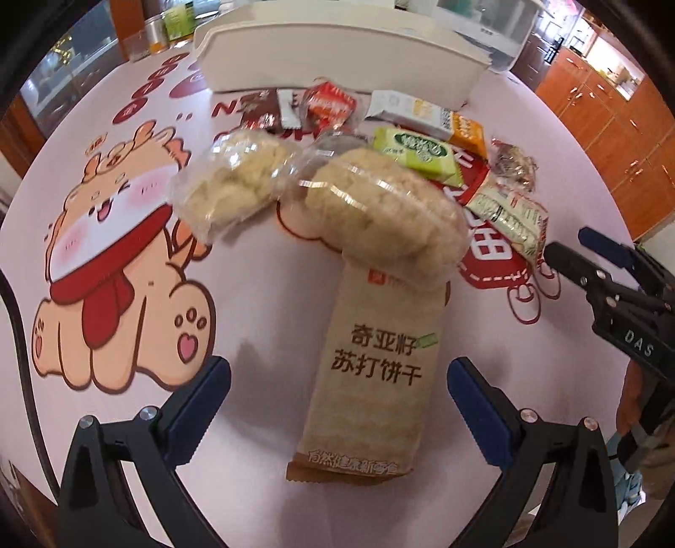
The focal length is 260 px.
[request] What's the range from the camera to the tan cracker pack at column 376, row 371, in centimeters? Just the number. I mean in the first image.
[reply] 11.8
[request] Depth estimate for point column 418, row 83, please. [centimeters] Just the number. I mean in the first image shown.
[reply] 20.1
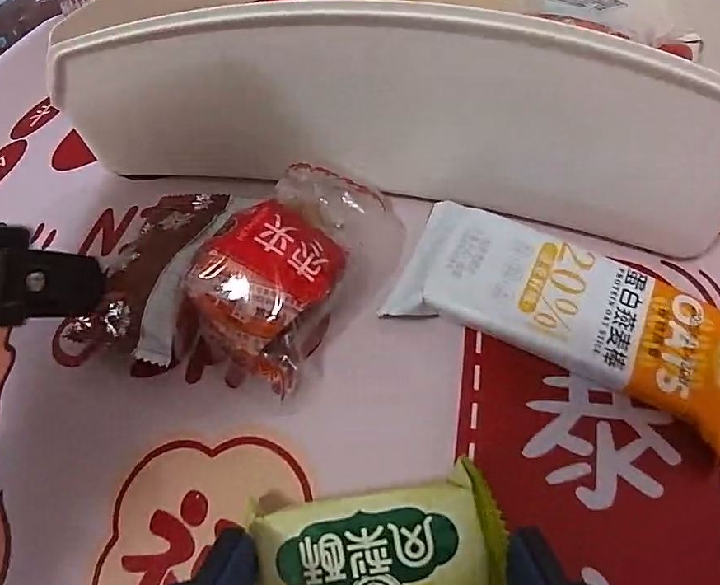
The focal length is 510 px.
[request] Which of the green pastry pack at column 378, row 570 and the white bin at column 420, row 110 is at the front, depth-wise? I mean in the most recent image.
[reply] green pastry pack
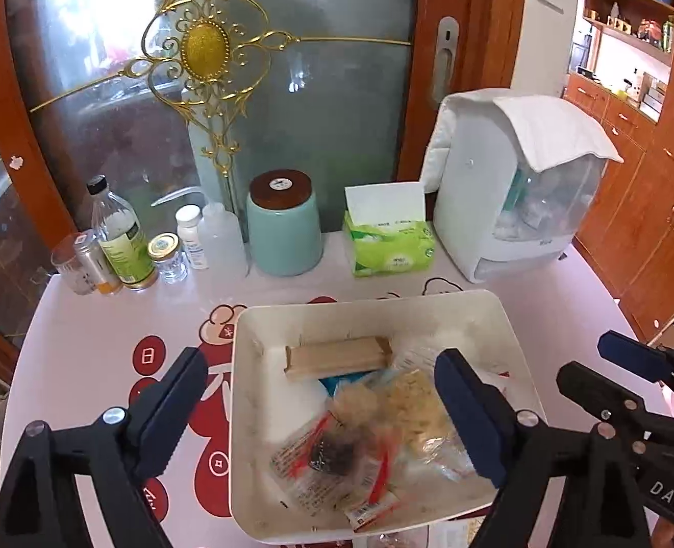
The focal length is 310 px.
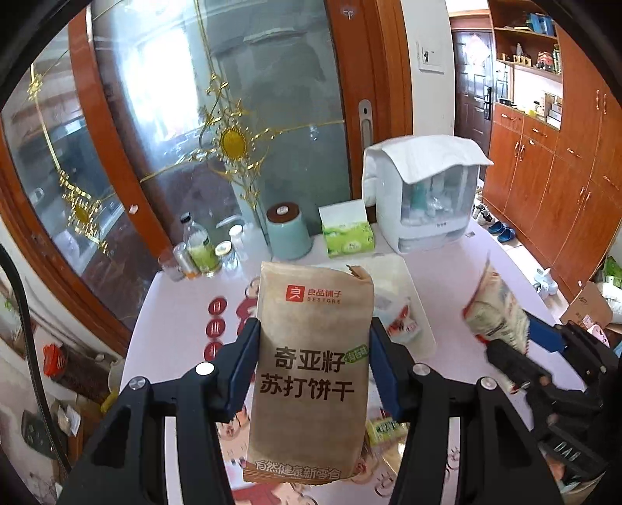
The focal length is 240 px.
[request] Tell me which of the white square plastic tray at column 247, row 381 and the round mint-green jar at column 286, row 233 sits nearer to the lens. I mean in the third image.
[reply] white square plastic tray
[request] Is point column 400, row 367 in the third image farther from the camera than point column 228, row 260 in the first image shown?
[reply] Yes
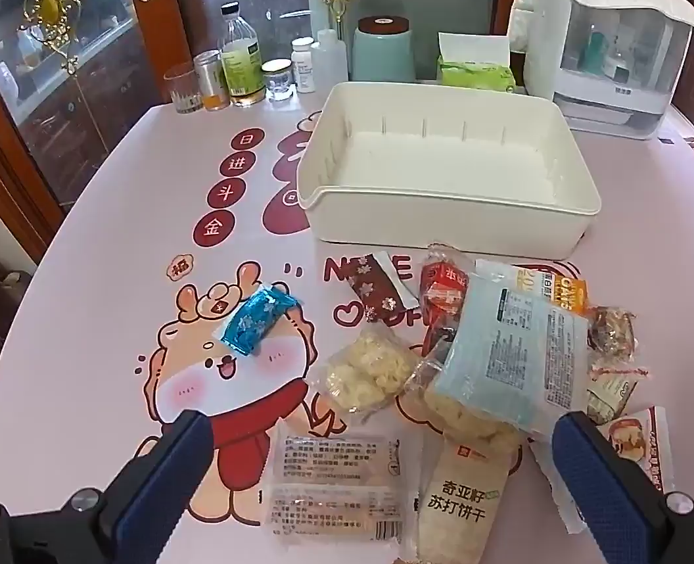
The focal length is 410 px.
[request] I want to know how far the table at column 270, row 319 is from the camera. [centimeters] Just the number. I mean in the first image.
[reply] 13.6
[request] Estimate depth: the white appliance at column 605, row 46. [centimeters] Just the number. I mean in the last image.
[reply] 45.5
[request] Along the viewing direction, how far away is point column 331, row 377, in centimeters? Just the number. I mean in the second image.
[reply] 15.9
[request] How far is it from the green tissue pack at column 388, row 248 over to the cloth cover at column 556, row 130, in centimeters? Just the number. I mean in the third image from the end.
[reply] 29.5
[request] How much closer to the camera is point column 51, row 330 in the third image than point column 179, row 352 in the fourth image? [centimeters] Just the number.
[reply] 13.0
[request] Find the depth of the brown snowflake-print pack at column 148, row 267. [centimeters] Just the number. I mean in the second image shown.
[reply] 17.6
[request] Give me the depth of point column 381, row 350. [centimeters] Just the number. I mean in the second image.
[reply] 16.3
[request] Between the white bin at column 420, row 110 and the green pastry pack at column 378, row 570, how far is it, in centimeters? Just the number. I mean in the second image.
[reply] 14.2
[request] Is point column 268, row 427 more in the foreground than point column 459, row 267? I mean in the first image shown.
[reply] Yes
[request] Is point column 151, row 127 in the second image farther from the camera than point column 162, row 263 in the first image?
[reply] Yes
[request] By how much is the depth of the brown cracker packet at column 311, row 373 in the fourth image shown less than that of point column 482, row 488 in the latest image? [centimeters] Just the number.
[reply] 16.3
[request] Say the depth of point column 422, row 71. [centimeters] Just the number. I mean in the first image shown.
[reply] 18.4
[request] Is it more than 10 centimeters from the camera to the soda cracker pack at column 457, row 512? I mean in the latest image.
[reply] Yes
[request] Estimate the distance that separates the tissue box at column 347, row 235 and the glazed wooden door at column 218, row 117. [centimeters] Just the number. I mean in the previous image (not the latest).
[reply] 45.4
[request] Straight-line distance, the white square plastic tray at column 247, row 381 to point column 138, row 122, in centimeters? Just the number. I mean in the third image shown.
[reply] 38.6
